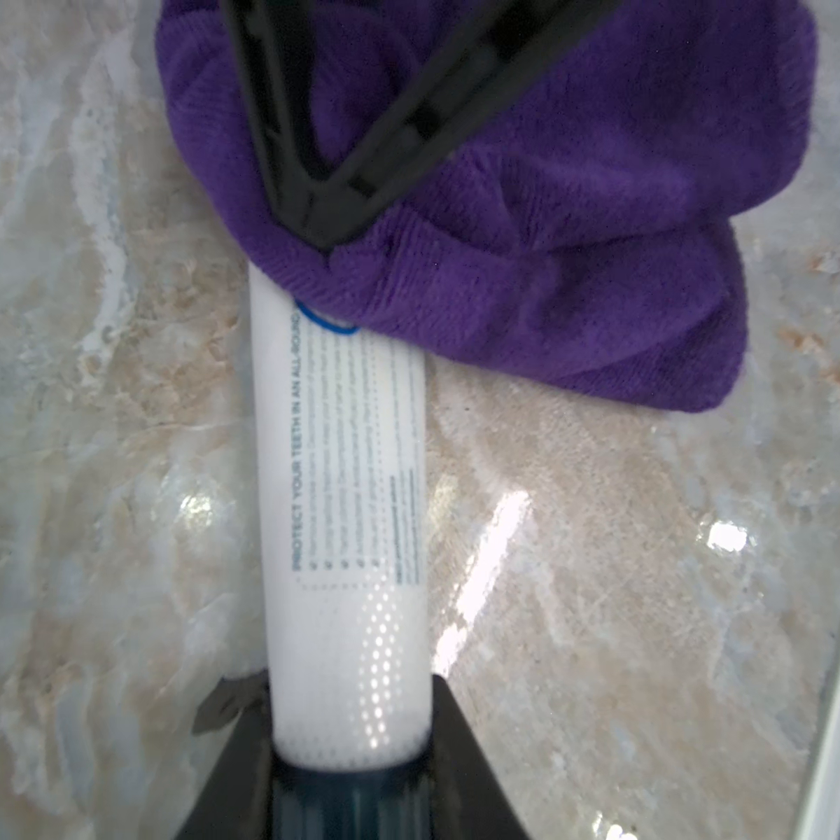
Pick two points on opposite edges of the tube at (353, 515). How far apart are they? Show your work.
Physical span: about 3.0 cm
Edge pixels: (260, 520), (420, 513)
Apparent span = sqrt((420 - 260)^2 + (520 - 513)^2) = 160 px
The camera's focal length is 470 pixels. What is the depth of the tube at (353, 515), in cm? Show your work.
Depth = focal length * physical span / apparent span = 470 * 3.0 / 160 = 8.8 cm
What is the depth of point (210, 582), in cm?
10.1
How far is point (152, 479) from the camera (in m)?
0.103
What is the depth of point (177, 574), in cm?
10.0
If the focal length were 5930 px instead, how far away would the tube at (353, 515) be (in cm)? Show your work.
Depth = focal length * physical span / apparent span = 5930 * 3.0 / 160 = 111.2 cm
